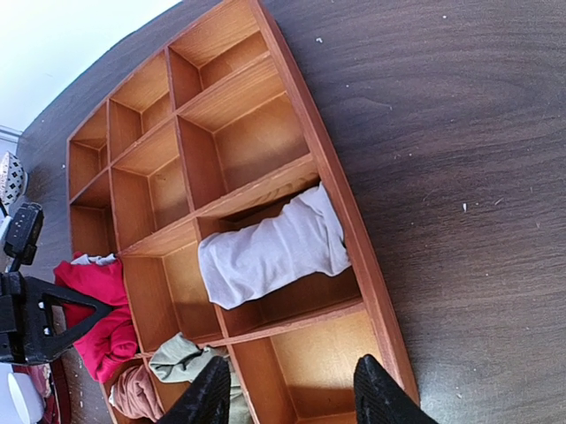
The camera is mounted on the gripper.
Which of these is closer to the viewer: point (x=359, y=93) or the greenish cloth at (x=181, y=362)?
the greenish cloth at (x=181, y=362)
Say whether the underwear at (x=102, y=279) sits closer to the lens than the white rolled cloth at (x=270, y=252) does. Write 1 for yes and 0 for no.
0
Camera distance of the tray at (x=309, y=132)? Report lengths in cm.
approximately 16.0cm
